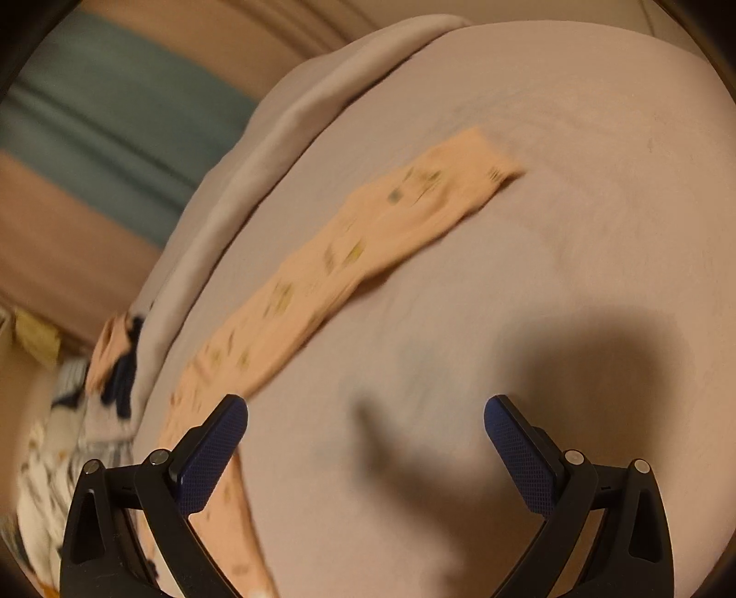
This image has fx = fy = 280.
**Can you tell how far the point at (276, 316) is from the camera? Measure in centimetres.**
Around 24.7 cm.

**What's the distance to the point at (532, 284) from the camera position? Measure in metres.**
It's about 0.119 m away.

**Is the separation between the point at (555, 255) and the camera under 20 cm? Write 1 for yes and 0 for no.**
1

